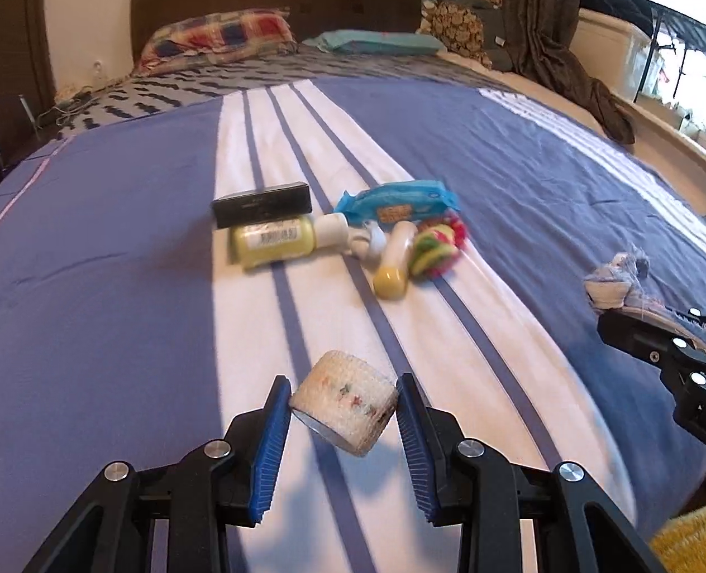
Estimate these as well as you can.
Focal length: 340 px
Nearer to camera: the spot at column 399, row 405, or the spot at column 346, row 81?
The spot at column 399, row 405, it seems.
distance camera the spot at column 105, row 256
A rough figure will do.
25 cm from the camera.
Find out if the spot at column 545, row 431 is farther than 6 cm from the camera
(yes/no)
Yes
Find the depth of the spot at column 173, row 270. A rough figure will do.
The depth is 24 cm.
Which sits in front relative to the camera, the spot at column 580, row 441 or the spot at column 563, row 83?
The spot at column 580, row 441 is in front.
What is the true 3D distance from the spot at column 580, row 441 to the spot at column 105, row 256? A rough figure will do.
About 37 cm apart.
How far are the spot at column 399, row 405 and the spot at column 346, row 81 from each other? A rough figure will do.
78 cm
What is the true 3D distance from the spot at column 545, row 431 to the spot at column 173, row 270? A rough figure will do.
My estimate is 27 cm.
